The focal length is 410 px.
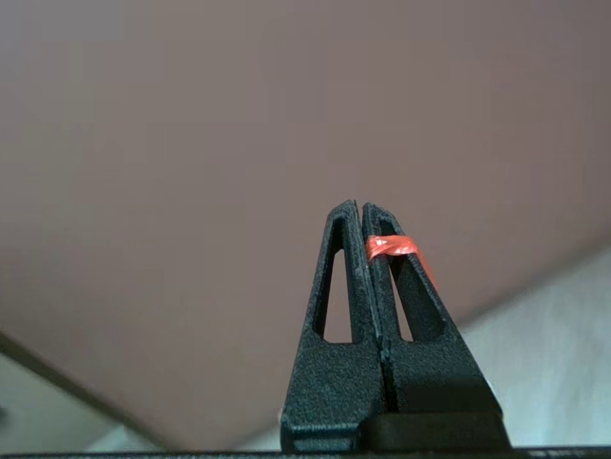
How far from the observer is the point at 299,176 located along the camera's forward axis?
509 millimetres

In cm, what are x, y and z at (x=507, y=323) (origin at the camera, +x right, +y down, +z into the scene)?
(41.0, 19.1, 79.9)

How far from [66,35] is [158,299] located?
0.33 m

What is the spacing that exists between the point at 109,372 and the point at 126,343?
6.8 centimetres

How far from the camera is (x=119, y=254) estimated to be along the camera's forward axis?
19.76 inches

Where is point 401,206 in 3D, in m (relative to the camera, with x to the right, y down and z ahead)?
(0.142, -0.034, 0.593)

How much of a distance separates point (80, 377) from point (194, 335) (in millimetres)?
170

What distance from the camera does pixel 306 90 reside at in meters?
0.44

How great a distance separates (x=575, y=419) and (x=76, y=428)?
3.346ft

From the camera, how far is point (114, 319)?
22.10 inches

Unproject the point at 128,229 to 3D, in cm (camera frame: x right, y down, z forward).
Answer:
(-20.5, 0.0, 48.3)

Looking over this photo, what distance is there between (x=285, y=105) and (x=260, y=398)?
0.56 meters

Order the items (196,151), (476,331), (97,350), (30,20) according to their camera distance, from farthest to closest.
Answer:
(476,331) > (97,350) > (196,151) > (30,20)

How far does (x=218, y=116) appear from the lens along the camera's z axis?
1.420 ft

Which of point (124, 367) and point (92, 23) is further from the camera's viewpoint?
point (124, 367)

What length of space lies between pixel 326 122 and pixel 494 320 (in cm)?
59.0

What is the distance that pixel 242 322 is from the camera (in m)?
0.64

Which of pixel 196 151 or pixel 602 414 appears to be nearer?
pixel 196 151

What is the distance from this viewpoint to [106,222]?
470mm

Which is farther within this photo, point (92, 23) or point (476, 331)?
point (476, 331)

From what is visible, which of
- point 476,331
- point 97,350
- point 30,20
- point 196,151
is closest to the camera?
point 30,20

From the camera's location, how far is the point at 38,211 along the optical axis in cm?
44.0

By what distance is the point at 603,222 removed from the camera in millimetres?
784
